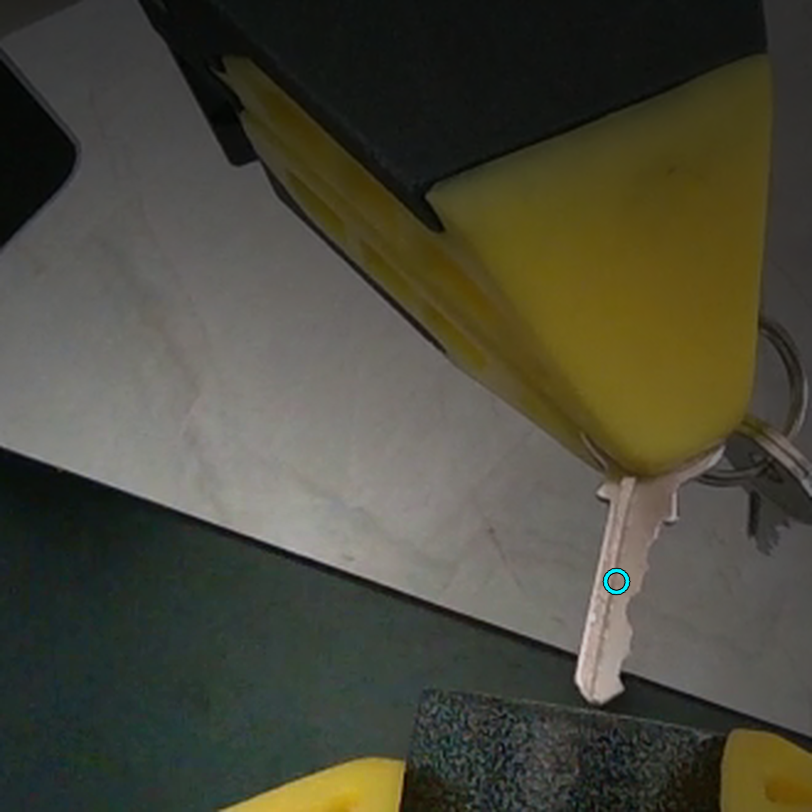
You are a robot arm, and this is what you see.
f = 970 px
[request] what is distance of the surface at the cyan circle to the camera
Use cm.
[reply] 9.6 cm.
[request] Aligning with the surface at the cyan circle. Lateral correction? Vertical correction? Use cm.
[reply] 0.6 cm to the right; 1.8 cm up.
